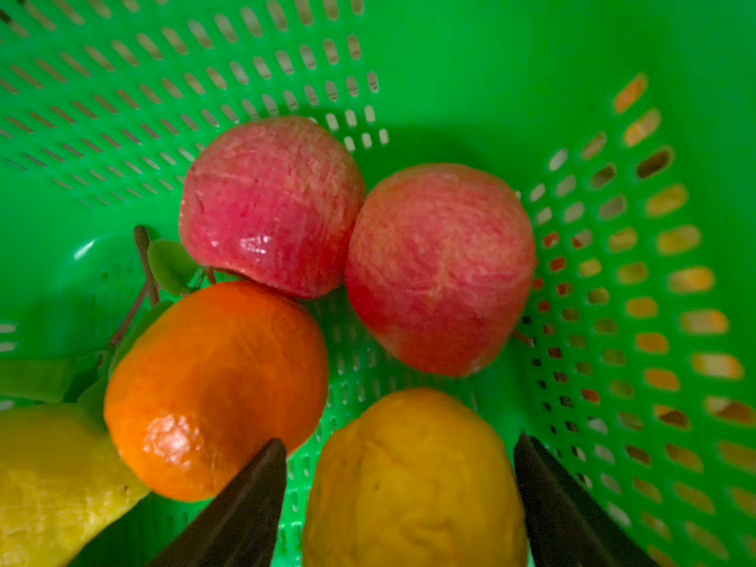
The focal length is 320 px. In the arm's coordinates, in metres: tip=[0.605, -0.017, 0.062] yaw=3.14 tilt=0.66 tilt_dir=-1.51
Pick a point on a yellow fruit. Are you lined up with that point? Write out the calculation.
Yellow fruit: at (413, 495)
Where the gripper would land if lowered straight down: (398, 456)
Error right in the picture: about 0.005 m
Error up in the picture: about 0.001 m
Picture right, in the arm's axes = (cos(yaw), sin(yaw)) = (cos(3.14), sin(3.14)) = (-1.000, 0.002)
Picture up, in the arm's axes = (-sin(yaw), cos(yaw)) = (-0.002, -1.000)
Move = error right * picture right + error up * picture up = 0.005 * (-1.000, 0.002) + 0.001 * (-0.002, -1.000) = (-0.005, -0.001) m
New position = tip + move = (0.605, -0.017) + (-0.005, -0.001) = (0.600, -0.018) m
Length of the move = sqrt((-0.005)^2 + (-0.001)^2) = 0.005 m
Lined up (within 0.02 m)? 0.005 < 0.02, so yes
